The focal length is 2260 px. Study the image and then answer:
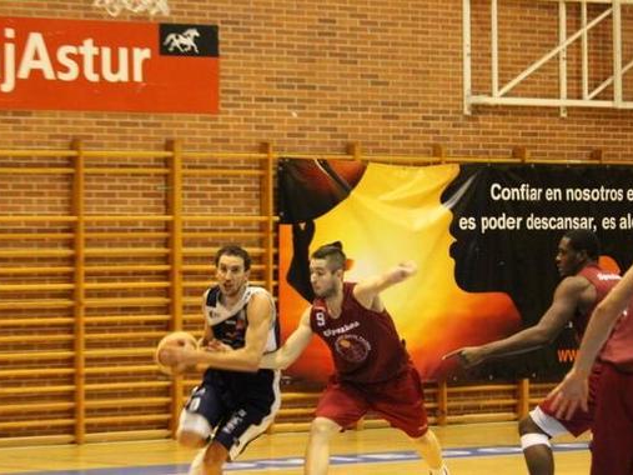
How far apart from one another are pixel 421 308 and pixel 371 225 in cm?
104

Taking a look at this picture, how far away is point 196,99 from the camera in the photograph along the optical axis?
20.9m

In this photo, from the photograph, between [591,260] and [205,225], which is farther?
[205,225]

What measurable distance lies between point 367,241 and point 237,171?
5.25ft

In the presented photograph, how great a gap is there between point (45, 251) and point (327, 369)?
3.26 meters

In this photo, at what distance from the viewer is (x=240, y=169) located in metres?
21.2

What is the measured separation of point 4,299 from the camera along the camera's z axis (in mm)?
19729

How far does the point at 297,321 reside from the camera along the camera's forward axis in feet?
70.3

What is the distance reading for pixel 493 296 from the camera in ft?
74.9

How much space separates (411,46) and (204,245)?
3.11 metres

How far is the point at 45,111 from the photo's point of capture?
20.1 meters

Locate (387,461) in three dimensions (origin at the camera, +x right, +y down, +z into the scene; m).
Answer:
(0.57, 1.80, 18.10)

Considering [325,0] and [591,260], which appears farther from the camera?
[325,0]

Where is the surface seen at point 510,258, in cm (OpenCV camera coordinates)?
(196, 21, 2288)

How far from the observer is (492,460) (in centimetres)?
1828

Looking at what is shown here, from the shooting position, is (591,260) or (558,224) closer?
(591,260)

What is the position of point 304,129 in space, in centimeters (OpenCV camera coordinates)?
(-12, -104, 2168)

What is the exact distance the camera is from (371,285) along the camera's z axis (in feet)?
41.6

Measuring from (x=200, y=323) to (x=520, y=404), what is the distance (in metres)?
3.98

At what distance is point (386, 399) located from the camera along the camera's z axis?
44.1 ft

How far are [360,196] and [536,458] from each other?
9322mm
